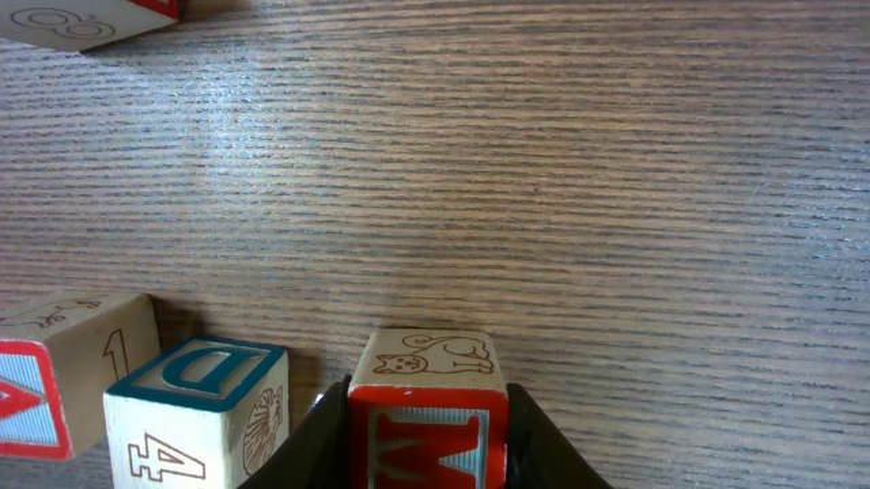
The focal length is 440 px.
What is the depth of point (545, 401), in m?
0.112
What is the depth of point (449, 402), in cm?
8.1
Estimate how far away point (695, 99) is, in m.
0.091
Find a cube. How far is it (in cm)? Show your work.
Pixel: (427, 393)
Edge pixels: (350, 408), (507, 408)
Size in the image = 507 - 350 = 157 px
Real size ~ 2.9 cm
Depth = focal length * real size / size in the image = 440 * 2.9 / 157 = 8.1 cm
